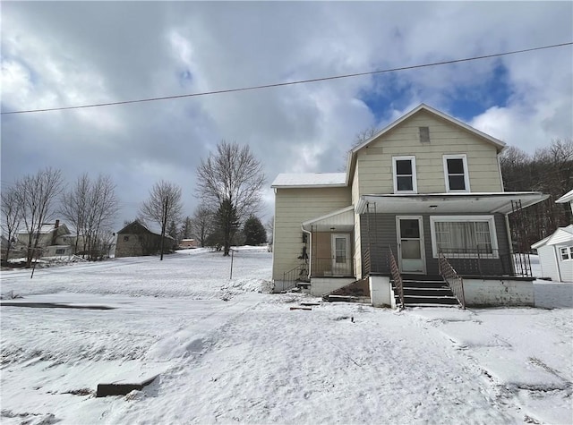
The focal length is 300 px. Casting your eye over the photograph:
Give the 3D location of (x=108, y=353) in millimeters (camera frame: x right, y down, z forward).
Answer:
(-3267, 2600, 5500)

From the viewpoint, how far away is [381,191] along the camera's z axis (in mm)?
12727

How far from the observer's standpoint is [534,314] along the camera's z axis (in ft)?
26.0

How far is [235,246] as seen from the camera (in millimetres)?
47625

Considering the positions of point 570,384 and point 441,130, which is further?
point 441,130

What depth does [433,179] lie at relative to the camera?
495 inches

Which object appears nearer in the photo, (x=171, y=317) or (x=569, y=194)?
(x=171, y=317)

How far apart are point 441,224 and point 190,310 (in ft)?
32.9

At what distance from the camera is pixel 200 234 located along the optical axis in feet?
183

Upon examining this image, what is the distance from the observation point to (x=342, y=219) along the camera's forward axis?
14.1 metres

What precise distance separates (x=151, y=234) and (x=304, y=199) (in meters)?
26.7

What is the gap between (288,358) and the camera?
15.8 feet

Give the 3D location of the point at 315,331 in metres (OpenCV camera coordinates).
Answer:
(0.62, 2.52, 6.33)

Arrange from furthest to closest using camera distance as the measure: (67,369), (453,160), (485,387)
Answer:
(453,160) > (67,369) > (485,387)

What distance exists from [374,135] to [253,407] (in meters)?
11.8

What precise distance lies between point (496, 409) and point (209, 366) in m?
3.80

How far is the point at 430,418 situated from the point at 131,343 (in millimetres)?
5249

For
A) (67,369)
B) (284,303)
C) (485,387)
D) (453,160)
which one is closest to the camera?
(485,387)

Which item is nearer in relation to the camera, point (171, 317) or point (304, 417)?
point (304, 417)

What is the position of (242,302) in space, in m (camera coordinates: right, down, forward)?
(-1.65, 3.36, 11.13)

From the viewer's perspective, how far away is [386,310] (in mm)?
8828

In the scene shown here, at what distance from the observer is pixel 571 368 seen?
14.9ft

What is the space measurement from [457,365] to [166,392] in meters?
4.30
